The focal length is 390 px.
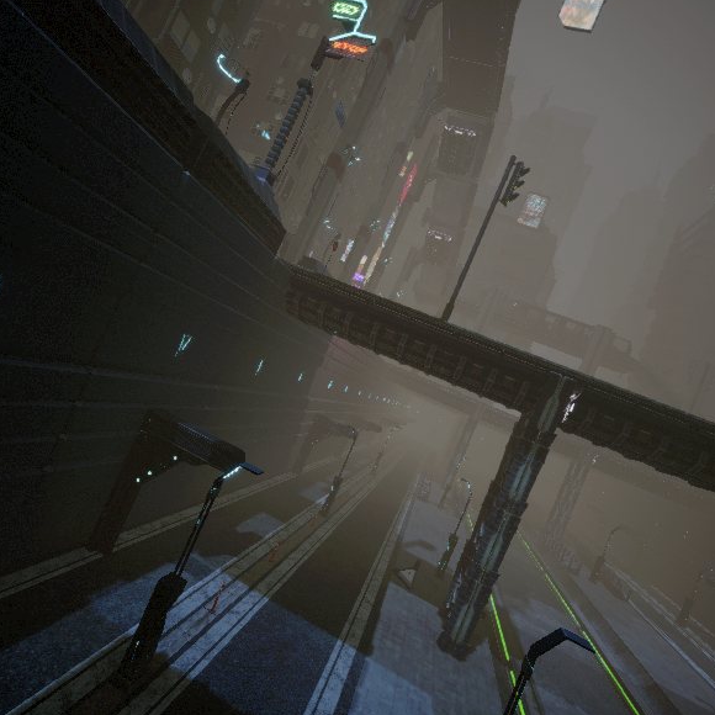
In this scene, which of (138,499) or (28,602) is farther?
(138,499)

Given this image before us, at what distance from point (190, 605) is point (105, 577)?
2.67m

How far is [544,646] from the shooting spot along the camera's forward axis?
743 cm

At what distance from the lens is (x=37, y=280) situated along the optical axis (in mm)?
8779

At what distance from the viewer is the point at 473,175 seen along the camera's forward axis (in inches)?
1809

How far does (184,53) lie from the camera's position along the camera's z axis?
20.6 m

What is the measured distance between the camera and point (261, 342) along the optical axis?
1842 centimetres

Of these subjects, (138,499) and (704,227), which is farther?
(704,227)

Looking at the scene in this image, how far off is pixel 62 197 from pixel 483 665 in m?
20.7

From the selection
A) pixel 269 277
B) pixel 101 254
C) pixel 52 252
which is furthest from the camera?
pixel 269 277

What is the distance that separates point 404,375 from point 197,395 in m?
38.4

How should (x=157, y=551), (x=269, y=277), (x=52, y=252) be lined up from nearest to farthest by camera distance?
1. (x=52, y=252)
2. (x=157, y=551)
3. (x=269, y=277)

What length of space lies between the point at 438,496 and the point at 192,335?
37.7 m

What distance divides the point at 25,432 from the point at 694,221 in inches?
4009

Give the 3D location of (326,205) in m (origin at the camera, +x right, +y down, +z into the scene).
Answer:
(-2.21, -10.87, 28.52)

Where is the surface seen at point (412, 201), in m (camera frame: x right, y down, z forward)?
(6.73, -18.85, 48.01)

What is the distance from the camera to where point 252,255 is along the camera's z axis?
15.2 metres

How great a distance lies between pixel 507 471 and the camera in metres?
16.7

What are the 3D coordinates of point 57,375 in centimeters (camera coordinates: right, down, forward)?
(-730, 45, 980)

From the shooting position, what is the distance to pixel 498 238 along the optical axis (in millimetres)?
77007

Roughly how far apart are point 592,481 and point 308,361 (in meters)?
71.9

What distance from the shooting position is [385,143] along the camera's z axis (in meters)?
51.6

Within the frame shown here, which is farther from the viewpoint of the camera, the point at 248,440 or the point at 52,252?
the point at 248,440
